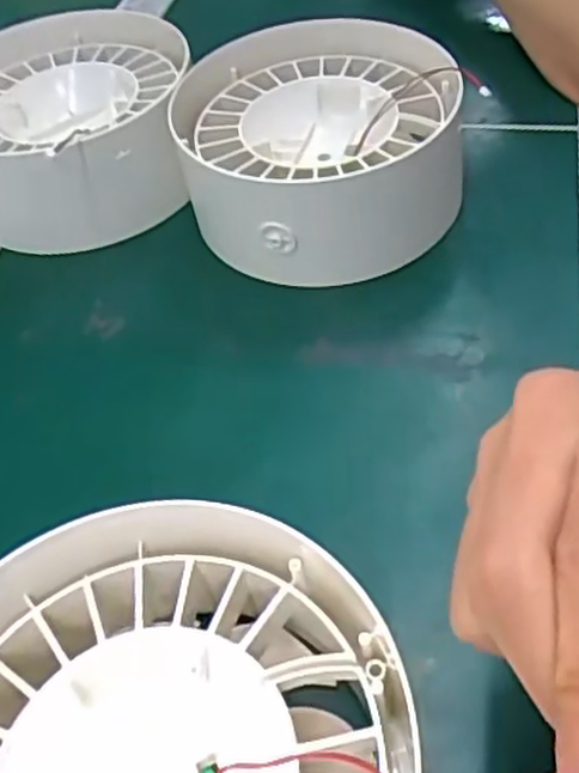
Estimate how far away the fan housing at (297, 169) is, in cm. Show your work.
Edge pixels: (175, 145), (463, 145)
True size ≈ 14.5 cm
Apparent size = 463 - 175 = 288 px
Focal length ≈ 820 px
Distance = focal length × true size / apparent size = 820 × 14.5 / 288 = 41.3 cm
